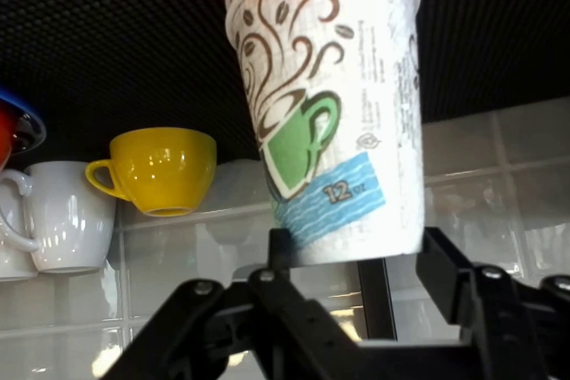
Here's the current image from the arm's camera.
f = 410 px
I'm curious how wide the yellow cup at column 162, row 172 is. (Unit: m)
0.075 meters.
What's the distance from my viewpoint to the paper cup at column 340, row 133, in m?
0.141 meters.
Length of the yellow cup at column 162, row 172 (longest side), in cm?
11.3 centimeters.
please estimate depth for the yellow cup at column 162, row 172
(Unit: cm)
33.4 centimeters.
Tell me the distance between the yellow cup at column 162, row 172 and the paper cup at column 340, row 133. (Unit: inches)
8.9 inches.
